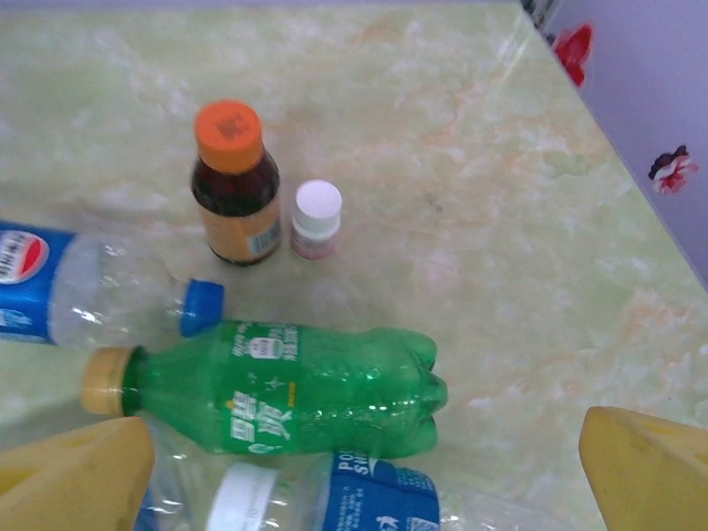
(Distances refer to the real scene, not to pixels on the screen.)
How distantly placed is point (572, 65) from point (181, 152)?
432 mm

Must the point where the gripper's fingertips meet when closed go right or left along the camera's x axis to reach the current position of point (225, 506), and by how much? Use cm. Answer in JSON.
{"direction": "left", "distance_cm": 5.4}

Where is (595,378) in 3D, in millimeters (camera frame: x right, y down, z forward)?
(152, 72, 272)

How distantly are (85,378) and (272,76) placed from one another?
0.844 ft

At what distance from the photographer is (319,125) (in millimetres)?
326

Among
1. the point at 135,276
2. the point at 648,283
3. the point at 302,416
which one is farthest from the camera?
the point at 648,283

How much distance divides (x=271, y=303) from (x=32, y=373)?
0.415 ft

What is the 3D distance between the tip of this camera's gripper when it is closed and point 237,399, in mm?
99

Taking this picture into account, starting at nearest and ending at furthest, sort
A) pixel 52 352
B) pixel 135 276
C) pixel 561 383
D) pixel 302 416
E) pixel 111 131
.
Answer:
pixel 302 416 < pixel 135 276 < pixel 52 352 < pixel 561 383 < pixel 111 131

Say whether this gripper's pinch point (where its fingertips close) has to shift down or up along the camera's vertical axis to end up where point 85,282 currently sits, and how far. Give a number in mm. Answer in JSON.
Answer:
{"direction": "up", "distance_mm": 29}

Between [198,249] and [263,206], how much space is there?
7.4 centimetres

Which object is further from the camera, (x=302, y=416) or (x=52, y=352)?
(x=52, y=352)

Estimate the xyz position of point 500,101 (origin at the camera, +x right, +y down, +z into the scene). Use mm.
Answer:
(125, -143, 372)

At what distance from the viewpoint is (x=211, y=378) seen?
7.04 inches

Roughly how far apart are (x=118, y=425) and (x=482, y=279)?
0.245 meters

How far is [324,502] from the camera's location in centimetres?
16.5

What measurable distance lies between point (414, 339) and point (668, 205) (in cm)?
34.1

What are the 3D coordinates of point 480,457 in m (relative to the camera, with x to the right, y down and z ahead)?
(0.069, 0.107, 0.239)

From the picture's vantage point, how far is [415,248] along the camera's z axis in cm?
29.2

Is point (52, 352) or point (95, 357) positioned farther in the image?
point (52, 352)

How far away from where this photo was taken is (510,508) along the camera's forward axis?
230 mm

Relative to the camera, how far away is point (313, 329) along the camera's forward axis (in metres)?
0.205

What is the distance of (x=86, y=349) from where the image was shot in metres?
0.229

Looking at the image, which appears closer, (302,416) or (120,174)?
(302,416)

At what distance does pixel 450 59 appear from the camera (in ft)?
1.268

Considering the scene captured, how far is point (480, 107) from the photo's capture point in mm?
365

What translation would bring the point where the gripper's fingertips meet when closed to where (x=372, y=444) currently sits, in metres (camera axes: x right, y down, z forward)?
(0.005, 0.044, 0.100)
